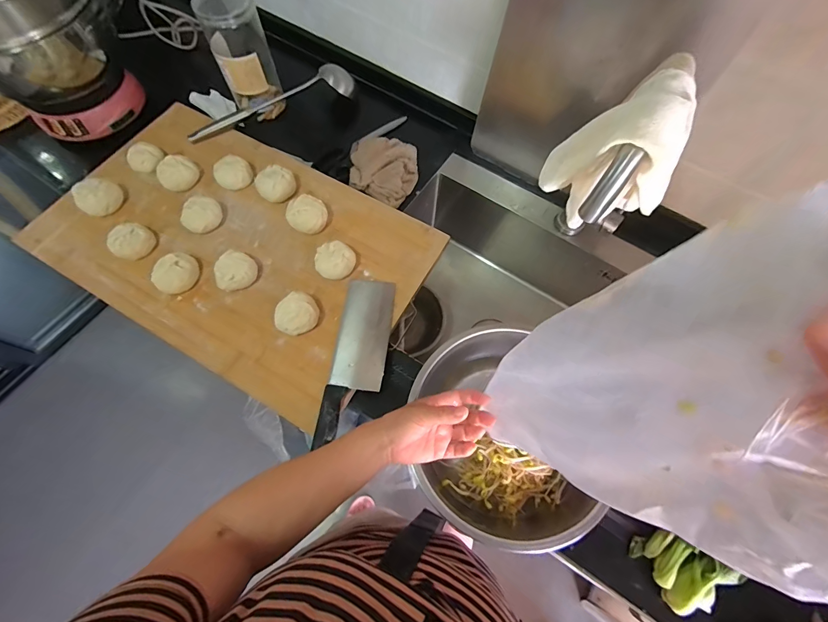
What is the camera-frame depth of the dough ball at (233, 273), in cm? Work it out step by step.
Edges: (213, 270), (259, 270)
Physical size across the line of sight ≈ 7.3 cm
Size in pixels = 259 - 213 = 46 px
Focal length ≈ 370 px
Depth = focal length · physical size / size in pixels = 370 · 7.3 / 46 = 58.7 cm
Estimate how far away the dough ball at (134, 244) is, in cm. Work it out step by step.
Edges: (105, 241), (157, 241)
Physical size across the line of sight ≈ 8.6 cm
Size in pixels = 157 - 105 = 52 px
Depth = focal length · physical size / size in pixels = 370 · 8.6 / 52 = 61.2 cm
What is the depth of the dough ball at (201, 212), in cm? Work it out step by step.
Edges: (180, 215), (223, 215)
Physical size across the line of sight ≈ 7.4 cm
Size in pixels = 223 - 180 = 43 px
Depth = focal length · physical size / size in pixels = 370 · 7.4 / 43 = 63.7 cm
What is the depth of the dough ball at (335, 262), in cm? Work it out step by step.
Edges: (314, 260), (357, 260)
Physical size across the line of sight ≈ 7.1 cm
Size in pixels = 357 - 314 = 43 px
Depth = focal length · physical size / size in pixels = 370 · 7.1 / 43 = 61.1 cm
